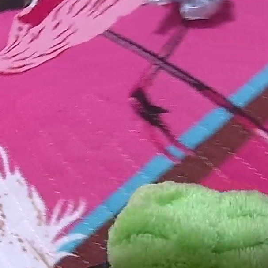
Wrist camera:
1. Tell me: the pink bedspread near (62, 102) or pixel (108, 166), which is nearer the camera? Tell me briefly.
Of the pink bedspread near (62, 102) and pixel (108, 166), the lower depth value goes to pixel (108, 166).
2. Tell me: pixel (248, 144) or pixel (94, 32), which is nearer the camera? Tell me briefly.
Of pixel (248, 144) and pixel (94, 32), the lower depth value goes to pixel (248, 144).
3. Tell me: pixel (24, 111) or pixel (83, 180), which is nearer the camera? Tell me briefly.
Of pixel (24, 111) and pixel (83, 180), the lower depth value goes to pixel (83, 180).
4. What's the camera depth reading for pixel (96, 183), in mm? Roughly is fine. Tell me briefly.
The depth of pixel (96, 183) is 182 mm.
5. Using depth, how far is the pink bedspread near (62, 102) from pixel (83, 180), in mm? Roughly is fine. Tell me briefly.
The estimated distance from pixel (83, 180) to the pink bedspread near (62, 102) is 73 mm.
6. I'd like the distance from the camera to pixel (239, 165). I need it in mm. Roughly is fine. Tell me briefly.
Pixel (239, 165) lies at roughly 163 mm from the camera.
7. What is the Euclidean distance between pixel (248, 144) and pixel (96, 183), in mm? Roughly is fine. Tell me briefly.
Measured in 3D, the distance from pixel (248, 144) to pixel (96, 183) is 106 mm.
